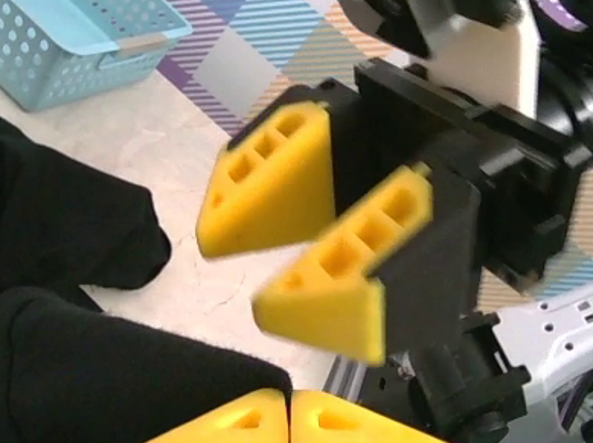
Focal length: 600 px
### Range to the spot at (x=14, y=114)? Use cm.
About 50.8 cm from the camera.

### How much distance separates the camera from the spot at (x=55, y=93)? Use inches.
The spot at (x=55, y=93) sits about 20.7 in away.

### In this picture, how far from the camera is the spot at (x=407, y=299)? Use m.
0.170 m from the camera.

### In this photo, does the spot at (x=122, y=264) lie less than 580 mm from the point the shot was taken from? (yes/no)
yes

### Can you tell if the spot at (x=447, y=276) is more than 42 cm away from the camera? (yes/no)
no

